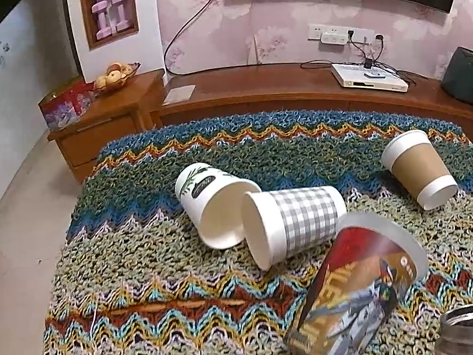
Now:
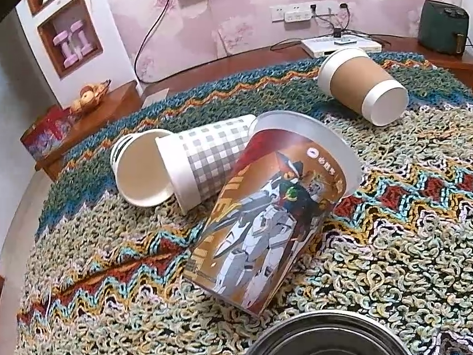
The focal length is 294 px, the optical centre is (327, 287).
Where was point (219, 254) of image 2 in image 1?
[331, 336]
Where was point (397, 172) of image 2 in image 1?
[438, 261]
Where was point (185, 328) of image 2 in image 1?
out of view
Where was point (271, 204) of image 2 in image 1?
[372, 301]
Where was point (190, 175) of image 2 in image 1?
[284, 242]
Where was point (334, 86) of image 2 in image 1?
[397, 167]
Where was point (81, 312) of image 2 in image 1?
[139, 339]
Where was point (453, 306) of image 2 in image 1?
out of view
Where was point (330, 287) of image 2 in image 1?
out of view
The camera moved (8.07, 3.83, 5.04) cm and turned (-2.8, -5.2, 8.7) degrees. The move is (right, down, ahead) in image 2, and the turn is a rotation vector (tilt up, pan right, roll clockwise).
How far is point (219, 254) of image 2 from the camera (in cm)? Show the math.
Match in image 1: (331, 336)
Lens distortion: too large to triangulate
Depth: about 14.5 cm
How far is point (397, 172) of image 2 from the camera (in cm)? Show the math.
Match in image 1: (438, 261)
Lens distortion: too large to triangulate
Depth: about 24.6 cm
